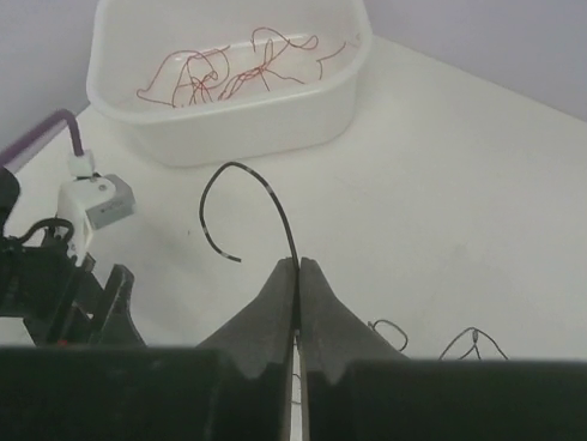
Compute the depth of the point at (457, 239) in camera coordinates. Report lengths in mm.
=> 569 millimetres
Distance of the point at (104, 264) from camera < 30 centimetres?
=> no
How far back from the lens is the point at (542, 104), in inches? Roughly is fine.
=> 25 inches
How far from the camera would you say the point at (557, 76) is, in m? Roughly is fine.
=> 0.60 metres
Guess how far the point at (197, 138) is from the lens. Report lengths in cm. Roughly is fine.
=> 57 centimetres
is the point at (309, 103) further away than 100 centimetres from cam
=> no
